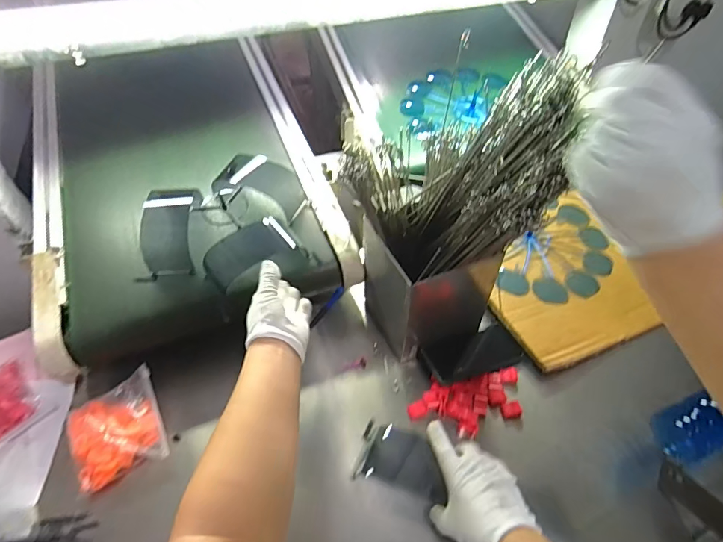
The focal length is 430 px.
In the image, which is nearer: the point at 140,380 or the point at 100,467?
the point at 100,467

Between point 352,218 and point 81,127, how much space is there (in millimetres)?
614

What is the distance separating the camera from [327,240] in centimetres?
72.6

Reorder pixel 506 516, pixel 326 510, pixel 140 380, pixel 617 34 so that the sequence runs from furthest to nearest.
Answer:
pixel 617 34 → pixel 326 510 → pixel 140 380 → pixel 506 516

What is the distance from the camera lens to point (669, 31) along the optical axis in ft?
3.338

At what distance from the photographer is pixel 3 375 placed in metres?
0.654

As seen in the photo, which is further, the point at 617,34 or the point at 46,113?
the point at 617,34

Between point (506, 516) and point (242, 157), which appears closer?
point (506, 516)

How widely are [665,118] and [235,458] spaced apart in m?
0.398

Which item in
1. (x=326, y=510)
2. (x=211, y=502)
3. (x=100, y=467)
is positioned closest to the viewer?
(x=211, y=502)

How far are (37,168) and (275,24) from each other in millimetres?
503

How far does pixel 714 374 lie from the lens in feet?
0.916

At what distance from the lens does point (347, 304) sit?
0.805 m

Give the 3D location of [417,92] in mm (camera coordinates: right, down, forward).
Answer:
(153, -483, 1167)

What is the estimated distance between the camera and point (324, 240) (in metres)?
0.729

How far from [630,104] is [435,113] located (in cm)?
79.4

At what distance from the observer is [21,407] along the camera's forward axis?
63.6cm

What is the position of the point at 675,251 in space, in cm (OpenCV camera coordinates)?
(21.0, -1.3, 28.0)

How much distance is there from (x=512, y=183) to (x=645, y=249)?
22.3 cm

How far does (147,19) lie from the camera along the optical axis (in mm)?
709

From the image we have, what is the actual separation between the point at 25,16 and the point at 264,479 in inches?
30.08

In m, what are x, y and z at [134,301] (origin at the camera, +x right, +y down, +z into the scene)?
(-0.343, 0.047, 0.653)

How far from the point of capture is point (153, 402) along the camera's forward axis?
629 mm
